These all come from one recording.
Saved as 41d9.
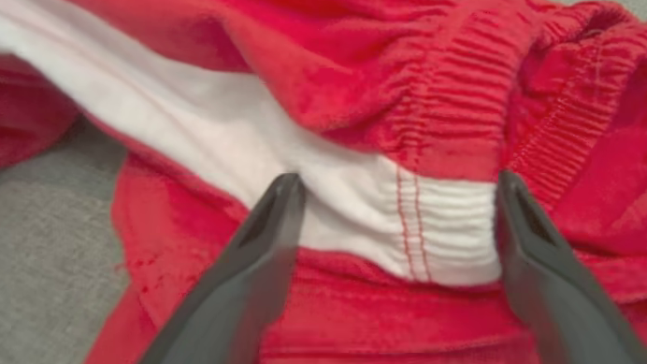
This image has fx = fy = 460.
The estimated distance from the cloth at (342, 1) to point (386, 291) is 7.0 centimetres.
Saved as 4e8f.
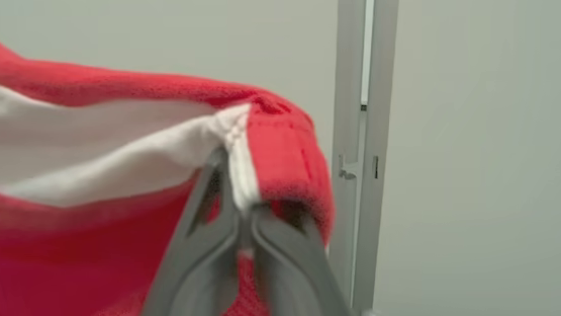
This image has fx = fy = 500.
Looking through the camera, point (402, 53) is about 69.4 centimetres away.
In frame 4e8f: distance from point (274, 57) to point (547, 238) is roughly 44.7 centimetres
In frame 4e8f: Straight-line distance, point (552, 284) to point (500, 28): 35.7 centimetres.
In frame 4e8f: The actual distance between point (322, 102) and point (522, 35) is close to 26.7 centimetres.
